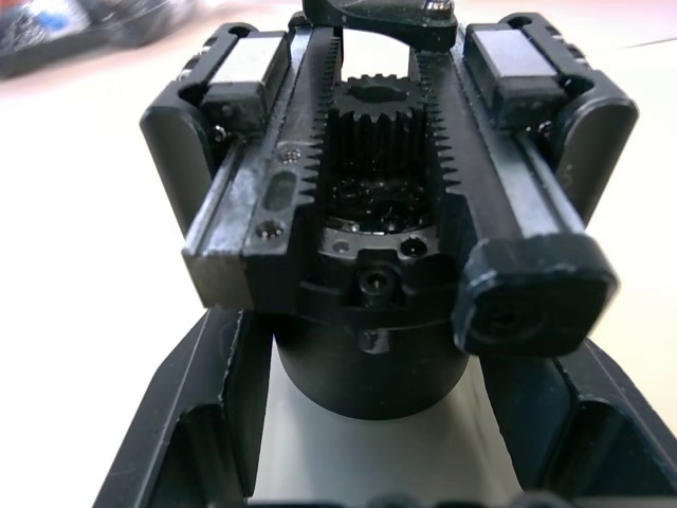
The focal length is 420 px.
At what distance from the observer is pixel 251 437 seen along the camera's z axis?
7.0cm

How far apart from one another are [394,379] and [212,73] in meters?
0.059

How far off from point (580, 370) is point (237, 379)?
0.051 metres

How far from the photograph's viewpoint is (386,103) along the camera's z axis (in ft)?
0.212

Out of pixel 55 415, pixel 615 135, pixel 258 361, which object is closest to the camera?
pixel 615 135

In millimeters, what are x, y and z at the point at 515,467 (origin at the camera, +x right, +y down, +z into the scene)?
(31, 38, 72)

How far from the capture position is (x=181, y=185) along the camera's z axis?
6.1 centimetres

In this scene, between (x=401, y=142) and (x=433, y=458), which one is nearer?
(x=401, y=142)

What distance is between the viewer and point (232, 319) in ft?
0.230

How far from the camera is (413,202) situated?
6.5 cm

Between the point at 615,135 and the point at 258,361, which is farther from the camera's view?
the point at 258,361

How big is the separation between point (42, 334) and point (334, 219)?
104mm

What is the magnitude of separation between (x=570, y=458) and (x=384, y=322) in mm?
36

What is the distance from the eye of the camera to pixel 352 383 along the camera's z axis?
0.254 ft

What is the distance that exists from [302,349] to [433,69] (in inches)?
2.10

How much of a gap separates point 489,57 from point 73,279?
0.452 feet

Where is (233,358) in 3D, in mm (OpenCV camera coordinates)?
(-16, 16, 63)

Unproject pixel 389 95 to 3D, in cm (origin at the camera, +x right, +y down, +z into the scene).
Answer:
(0.8, -2.6, 6.9)

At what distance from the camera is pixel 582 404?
5.8cm

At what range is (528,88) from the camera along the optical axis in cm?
5.6

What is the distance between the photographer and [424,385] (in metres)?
0.079

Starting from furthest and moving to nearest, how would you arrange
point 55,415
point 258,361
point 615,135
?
point 55,415, point 258,361, point 615,135
